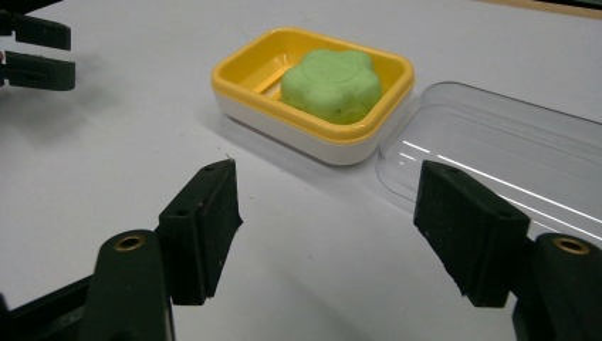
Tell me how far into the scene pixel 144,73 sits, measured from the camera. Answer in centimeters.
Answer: 30.0 centimeters.
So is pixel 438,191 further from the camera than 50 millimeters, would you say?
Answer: Yes.
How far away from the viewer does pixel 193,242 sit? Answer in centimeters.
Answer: 6.8 centimeters.
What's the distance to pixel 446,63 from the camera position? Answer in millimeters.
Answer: 269 millimeters.
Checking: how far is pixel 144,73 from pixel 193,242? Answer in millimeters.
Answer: 287 millimeters.
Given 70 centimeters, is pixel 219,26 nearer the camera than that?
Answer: Yes.
